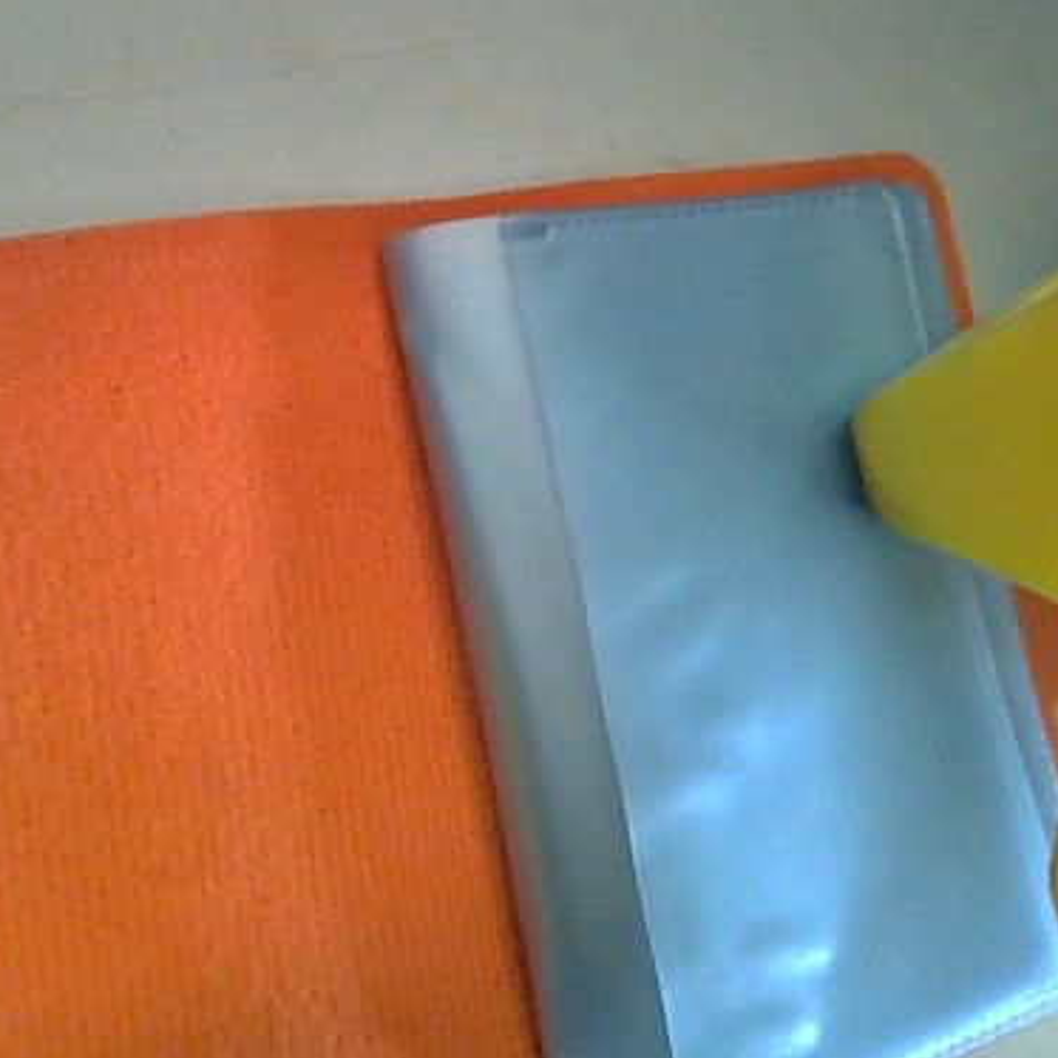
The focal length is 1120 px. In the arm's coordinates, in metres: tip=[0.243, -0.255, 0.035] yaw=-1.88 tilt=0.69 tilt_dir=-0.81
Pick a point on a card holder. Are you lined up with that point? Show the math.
Card holder: at (772, 622)
Where the gripper would land if lowered straight down: (424, 797)
Error right in the image ≈ 0.038 m
Error up in the image ≈ 0.016 m
Image right, in the arm's axes = (cos(yaw), sin(yaw)) = (cos(-1.88), sin(-1.88)) = (-0.304, -0.953)
Image up, in the arm's axes = (-sin(yaw), cos(yaw)) = (0.953, -0.304)
Move = error right × image right + error up × image up = 0.038 × (-0.304, -0.953) + 0.016 × (0.953, -0.304) = (0.004, -0.041) m
Target = tip + move = (0.243, -0.255) + (0.004, -0.041) = (0.247, -0.296) m
Length of the move = √(0.004² + (-0.041)²) = 0.041 m
Lined up (within 0.02 m)? 0.041 ≥ 0.02, so no
